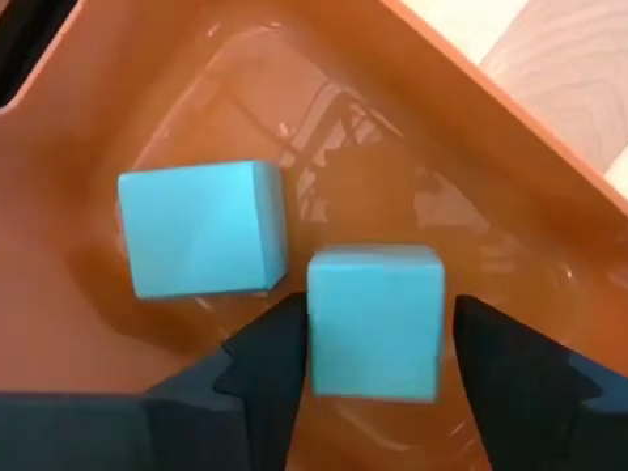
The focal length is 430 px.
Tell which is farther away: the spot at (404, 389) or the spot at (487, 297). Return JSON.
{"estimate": "spot at (487, 297)"}
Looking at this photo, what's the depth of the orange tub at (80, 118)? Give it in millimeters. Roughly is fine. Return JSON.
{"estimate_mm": 115}
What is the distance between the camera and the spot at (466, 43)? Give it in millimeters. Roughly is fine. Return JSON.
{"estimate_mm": 116}
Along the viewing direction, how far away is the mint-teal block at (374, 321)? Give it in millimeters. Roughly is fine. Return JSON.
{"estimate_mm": 95}
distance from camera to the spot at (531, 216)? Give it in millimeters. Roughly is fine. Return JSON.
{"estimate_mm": 117}
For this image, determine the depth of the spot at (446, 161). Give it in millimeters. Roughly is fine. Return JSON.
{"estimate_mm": 121}
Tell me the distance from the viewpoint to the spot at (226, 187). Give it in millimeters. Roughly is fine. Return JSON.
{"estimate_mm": 102}
